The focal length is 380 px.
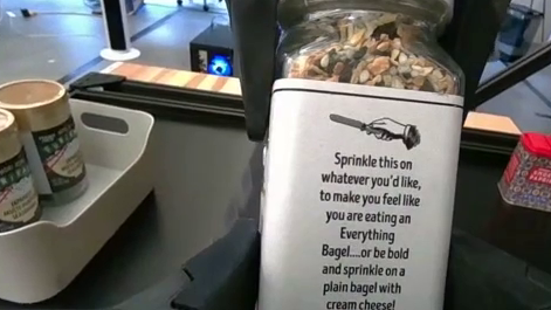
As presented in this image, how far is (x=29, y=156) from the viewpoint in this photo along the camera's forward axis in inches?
14.02

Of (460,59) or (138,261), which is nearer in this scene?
(460,59)

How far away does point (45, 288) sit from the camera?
0.964 ft

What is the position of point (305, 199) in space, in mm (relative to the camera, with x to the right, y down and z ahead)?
(7, 9, 80)

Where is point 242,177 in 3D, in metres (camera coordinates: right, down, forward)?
(-0.039, 0.028, 0.469)

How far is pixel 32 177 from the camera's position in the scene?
0.343 m

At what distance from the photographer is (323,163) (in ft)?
0.261

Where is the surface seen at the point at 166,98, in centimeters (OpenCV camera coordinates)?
(-16.9, -8.7, 61.2)

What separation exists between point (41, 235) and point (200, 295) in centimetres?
25.6

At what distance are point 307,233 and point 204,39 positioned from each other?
216.2cm

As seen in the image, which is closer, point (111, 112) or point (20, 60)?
point (111, 112)

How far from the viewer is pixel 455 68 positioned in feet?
0.273

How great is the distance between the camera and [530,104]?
295.2 cm

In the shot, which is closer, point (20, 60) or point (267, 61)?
point (267, 61)

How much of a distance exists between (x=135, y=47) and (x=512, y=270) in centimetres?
337.4

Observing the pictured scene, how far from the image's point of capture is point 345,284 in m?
0.080

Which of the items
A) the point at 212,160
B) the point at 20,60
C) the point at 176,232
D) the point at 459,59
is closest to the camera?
the point at 459,59

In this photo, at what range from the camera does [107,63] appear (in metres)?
2.846

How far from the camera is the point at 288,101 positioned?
0.081m

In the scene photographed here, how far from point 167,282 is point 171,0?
14.197ft

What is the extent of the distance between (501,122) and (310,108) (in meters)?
0.692

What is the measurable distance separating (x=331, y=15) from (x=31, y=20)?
424.6 cm

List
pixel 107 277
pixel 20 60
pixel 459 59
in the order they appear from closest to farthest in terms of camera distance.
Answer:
pixel 459 59 < pixel 107 277 < pixel 20 60
